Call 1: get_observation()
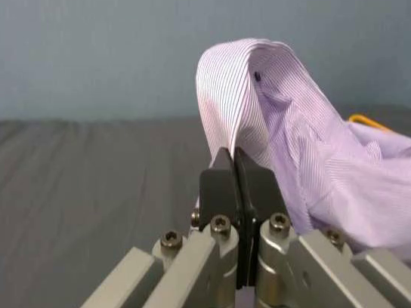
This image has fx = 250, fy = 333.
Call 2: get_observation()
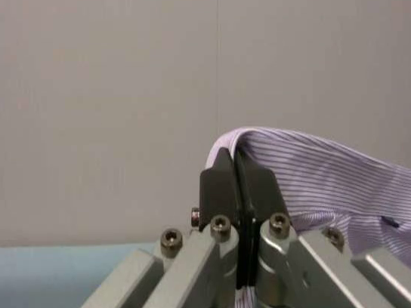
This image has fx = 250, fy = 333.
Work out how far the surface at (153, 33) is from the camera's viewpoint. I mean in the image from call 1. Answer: 0.578 metres
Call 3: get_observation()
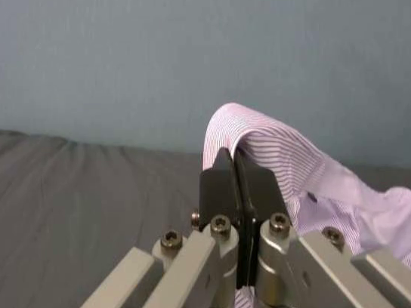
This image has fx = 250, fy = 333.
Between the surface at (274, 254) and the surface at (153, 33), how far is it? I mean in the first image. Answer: 0.562 metres
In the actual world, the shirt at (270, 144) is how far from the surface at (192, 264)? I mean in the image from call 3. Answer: 0.097 metres
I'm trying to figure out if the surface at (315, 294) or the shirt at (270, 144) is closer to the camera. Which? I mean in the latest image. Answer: the surface at (315, 294)
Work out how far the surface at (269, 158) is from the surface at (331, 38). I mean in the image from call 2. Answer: 0.620 metres
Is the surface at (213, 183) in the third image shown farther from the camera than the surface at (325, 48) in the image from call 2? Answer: no
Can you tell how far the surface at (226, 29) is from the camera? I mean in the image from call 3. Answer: 0.484 metres
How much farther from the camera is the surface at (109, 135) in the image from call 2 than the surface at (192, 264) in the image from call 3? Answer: 0.596 metres
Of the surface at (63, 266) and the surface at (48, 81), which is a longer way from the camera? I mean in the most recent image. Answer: the surface at (48, 81)
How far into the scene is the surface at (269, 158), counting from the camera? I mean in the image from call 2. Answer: 0.158 metres
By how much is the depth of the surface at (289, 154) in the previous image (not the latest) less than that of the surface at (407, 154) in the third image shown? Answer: 0.438 metres
